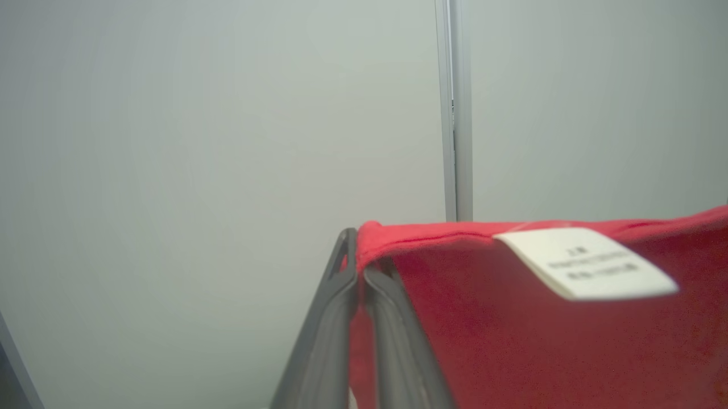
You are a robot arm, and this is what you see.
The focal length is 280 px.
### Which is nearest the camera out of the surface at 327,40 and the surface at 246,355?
The surface at 327,40

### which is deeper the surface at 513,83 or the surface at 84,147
The surface at 513,83

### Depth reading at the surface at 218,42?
0.49 m

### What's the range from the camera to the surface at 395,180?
0.63 m

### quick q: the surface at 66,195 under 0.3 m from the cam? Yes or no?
No

